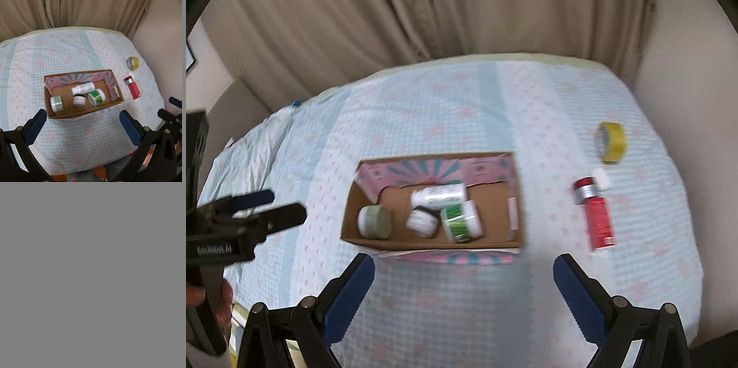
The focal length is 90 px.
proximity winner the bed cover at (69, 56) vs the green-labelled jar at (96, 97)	the green-labelled jar
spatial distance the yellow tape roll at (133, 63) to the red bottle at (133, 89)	0.232 meters
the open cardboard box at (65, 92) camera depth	0.398 meters
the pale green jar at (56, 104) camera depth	0.320 meters
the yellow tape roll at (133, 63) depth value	0.584 meters
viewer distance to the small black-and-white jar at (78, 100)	0.359 meters
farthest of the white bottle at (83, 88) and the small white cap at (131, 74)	the small white cap
